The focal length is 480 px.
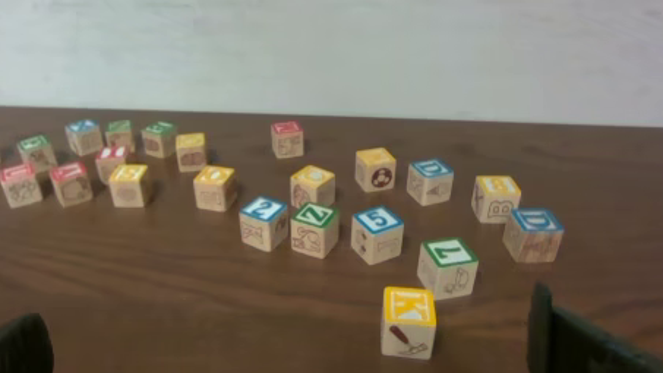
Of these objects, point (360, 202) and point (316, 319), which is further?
point (360, 202)

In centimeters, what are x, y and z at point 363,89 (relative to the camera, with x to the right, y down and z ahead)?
(3.9, -12.3, 60.9)

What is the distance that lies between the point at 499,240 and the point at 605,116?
30.3 centimetres

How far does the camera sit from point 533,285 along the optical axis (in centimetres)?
36.6

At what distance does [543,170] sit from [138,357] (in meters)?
0.426

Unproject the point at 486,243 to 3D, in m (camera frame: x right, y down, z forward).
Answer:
(0.126, 0.047, 0.407)

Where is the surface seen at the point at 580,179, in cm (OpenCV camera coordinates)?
(24.7, -0.7, 50.2)

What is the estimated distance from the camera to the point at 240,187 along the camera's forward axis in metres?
0.472

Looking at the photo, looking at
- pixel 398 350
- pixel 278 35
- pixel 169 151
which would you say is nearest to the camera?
pixel 398 350

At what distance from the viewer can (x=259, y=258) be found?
381mm

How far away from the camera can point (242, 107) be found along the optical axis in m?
0.634

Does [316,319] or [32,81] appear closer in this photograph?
[316,319]

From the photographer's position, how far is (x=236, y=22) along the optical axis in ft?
1.891

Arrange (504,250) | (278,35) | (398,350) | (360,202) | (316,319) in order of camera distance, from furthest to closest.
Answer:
(278,35) → (360,202) → (504,250) → (316,319) → (398,350)

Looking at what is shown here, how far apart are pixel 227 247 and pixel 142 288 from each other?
7.6 cm

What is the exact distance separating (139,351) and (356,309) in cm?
14.8

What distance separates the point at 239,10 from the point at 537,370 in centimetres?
55.6

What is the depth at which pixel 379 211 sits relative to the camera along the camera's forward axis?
38.5cm

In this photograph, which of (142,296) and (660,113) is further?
(660,113)

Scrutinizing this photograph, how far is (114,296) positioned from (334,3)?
1.325 ft

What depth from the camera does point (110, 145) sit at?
516mm

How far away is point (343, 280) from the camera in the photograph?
363 millimetres

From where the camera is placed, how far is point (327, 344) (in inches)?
12.23
